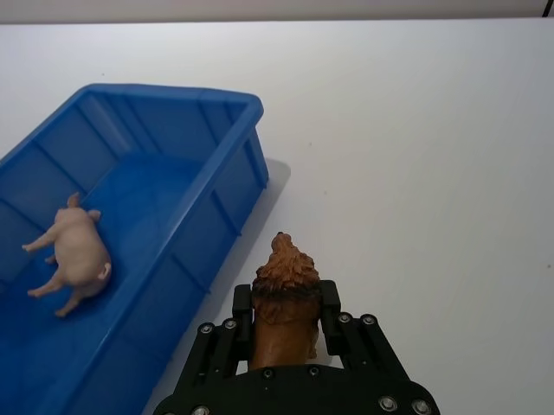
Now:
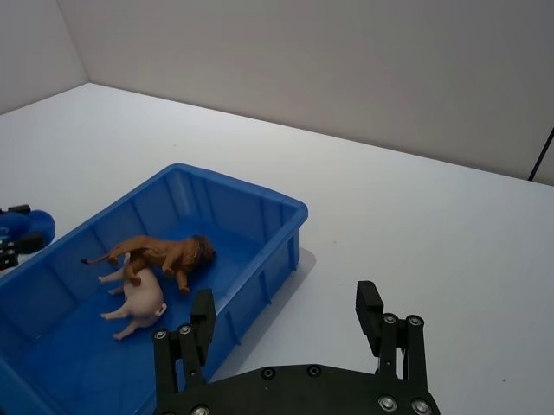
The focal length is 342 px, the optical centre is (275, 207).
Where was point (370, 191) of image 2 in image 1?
[345, 74]
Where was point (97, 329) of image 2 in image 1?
[36, 310]
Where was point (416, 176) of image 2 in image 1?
[400, 44]
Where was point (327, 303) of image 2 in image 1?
[311, 219]
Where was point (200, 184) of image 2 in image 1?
[123, 105]
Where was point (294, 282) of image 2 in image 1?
[267, 202]
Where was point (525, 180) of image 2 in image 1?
[537, 18]
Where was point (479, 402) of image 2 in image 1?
[520, 301]
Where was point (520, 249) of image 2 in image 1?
[545, 102]
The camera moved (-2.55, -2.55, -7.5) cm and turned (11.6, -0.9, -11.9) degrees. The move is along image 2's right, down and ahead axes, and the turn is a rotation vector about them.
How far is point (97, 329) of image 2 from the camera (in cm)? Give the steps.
In image 1: (36, 310)
Lens distortion: small
With the camera's turn undone = (36, 310) rotated by (-11.6, 0.9, 11.9) degrees = (3, 333)
Disparity in x = 3 - 97 = -94 px
Pixels from centre = 3 - 275 = -272 px
Depth = (focal length · move right - pixels from centre · move ahead) / disparity = (342 · (-2.55) - (-272) · (-7.5)) / (-94) = (-872.1 - 2040) / (-94) = -2912.1 / (-94) = 31.0 cm
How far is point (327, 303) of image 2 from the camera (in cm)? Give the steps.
In image 1: (311, 219)
Lens distortion: small
With the camera's turn undone = (311, 219) rotated by (-11.6, 0.9, 11.9) degrees = (307, 297)
Disparity in x = 307 - 327 = -20 px
Pixels from centre = 307 - 275 = 32 px
Depth = (focal length · move right - pixels from centre · move ahead) / disparity = (342 · (-2.55) - 32 · (-7.5)) / (-20) = (-872.1 - (-240)) / (-20) = -632.1 / (-20) = 31.6 cm
